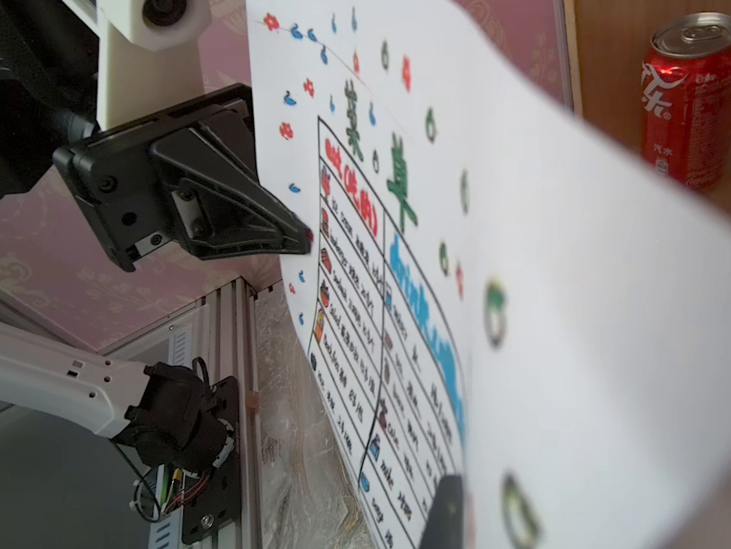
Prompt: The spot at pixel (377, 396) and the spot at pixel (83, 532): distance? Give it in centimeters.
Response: approximately 67.1 centimeters

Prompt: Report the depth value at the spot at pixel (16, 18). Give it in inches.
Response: approximately 9.1 inches

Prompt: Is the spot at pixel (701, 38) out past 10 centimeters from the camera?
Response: yes

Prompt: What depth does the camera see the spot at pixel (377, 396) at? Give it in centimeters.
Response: approximately 17.8 centimeters

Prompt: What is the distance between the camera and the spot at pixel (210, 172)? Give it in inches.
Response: approximately 8.7 inches

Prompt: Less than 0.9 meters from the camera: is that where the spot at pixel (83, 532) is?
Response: yes

